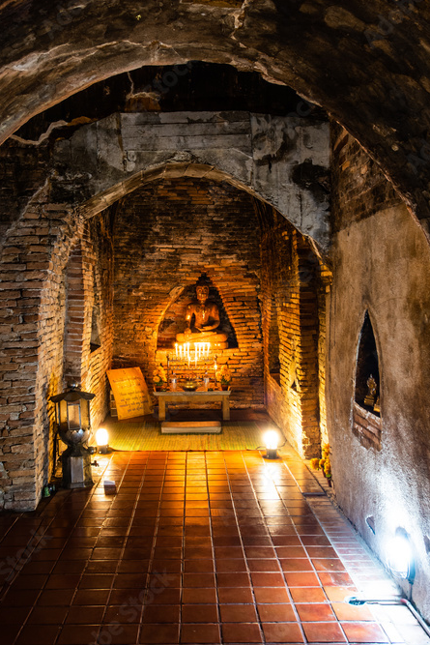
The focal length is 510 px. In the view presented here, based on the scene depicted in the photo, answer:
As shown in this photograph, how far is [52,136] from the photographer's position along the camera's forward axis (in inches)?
234

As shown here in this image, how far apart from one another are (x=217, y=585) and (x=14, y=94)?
4050 millimetres

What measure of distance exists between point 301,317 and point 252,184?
6.65ft

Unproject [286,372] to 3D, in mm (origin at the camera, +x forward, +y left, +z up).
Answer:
(8456, -1154, -808)

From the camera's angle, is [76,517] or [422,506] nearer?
[422,506]

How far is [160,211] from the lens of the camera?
34.9 ft

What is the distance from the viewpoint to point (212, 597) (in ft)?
14.0

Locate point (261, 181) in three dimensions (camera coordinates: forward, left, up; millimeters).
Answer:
(6260, -561, 1727)

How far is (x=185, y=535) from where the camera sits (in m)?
5.32

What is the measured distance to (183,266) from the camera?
10901 mm

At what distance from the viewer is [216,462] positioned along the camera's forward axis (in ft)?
24.8

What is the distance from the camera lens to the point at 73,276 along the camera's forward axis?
7807mm

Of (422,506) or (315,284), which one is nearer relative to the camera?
(422,506)

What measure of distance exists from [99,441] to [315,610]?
469 centimetres

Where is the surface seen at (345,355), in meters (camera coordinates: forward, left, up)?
(5.68, -1.41, -0.35)

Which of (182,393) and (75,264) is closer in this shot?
(75,264)

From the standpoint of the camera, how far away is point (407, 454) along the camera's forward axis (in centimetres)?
415

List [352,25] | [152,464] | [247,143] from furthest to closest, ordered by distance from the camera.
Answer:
1. [152,464]
2. [247,143]
3. [352,25]

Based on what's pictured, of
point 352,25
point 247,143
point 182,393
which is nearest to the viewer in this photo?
point 352,25

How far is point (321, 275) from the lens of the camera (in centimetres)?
662

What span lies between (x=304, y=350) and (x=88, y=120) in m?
4.17

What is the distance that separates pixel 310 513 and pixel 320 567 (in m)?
1.12

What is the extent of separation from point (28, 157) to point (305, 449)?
17.6 feet
